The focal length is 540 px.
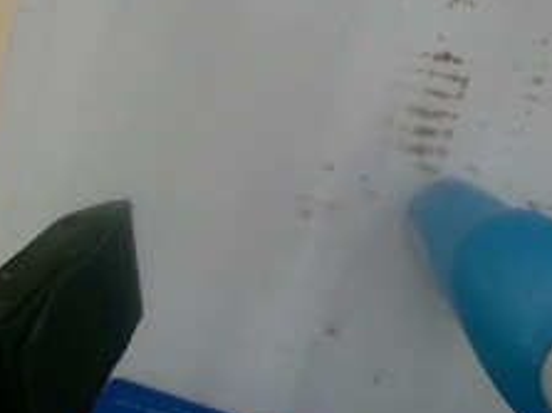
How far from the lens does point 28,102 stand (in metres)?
0.345

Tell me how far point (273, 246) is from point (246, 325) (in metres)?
0.054

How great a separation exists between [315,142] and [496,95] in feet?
0.363

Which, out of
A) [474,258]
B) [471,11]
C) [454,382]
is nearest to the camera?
[474,258]

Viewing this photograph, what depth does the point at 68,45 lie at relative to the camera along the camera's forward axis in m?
0.337

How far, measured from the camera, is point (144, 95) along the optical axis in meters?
0.335

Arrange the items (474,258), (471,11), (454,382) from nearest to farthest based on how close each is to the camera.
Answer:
1. (474,258)
2. (471,11)
3. (454,382)

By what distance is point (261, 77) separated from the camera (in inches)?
12.80

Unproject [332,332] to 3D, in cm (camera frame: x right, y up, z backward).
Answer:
(3.6, -7.9, -33.9)

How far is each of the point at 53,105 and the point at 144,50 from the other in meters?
0.068

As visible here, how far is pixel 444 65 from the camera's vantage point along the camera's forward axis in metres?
0.311

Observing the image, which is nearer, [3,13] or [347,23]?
[347,23]

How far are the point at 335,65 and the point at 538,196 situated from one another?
14.5cm

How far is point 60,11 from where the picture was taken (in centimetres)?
33.5

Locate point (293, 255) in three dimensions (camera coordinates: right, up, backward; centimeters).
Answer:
(1.1, -3.1, -33.6)

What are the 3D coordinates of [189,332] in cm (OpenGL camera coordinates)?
(-5.5, -8.1, -35.1)

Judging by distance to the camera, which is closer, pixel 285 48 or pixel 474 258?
pixel 474 258

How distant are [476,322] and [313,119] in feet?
0.591

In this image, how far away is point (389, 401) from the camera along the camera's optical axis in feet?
1.117

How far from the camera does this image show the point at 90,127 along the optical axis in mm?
342

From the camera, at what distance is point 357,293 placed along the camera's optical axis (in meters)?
0.334

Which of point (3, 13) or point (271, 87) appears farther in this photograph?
point (3, 13)

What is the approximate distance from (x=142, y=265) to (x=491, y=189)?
0.730 ft
